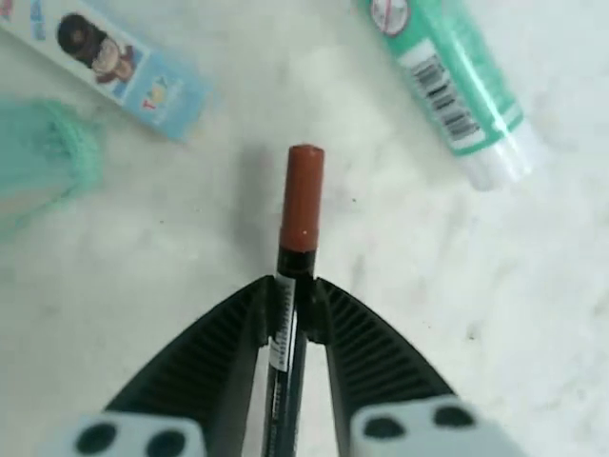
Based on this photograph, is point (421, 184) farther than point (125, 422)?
Yes

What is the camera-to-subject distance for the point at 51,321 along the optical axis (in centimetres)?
14.5

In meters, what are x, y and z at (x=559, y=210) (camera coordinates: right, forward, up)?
(0.078, 0.136, 0.006)

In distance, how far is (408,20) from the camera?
0.107m

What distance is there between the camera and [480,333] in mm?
152

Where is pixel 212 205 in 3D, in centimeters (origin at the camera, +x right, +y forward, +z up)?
(-3.1, 13.3, 0.7)

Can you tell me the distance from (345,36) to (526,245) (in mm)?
87

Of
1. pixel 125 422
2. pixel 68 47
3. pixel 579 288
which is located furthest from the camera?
pixel 579 288

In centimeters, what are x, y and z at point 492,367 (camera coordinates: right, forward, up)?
(6.6, 15.7, -5.1)

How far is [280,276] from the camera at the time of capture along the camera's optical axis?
123 mm

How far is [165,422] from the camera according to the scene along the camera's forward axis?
75 mm

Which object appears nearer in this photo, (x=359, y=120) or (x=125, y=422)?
(x=125, y=422)

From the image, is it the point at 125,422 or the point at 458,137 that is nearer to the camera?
the point at 125,422

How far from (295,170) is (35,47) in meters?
0.075

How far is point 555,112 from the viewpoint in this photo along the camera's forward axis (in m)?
0.126

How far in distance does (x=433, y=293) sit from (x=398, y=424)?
0.078m

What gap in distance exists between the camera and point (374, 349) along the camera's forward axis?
99mm

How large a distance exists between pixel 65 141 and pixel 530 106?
134 millimetres

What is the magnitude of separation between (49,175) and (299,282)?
0.081m

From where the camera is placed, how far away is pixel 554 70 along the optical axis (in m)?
0.121

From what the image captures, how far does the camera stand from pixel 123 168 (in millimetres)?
128

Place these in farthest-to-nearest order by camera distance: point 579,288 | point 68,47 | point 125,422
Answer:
point 579,288, point 68,47, point 125,422

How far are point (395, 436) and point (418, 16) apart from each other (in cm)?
9.4
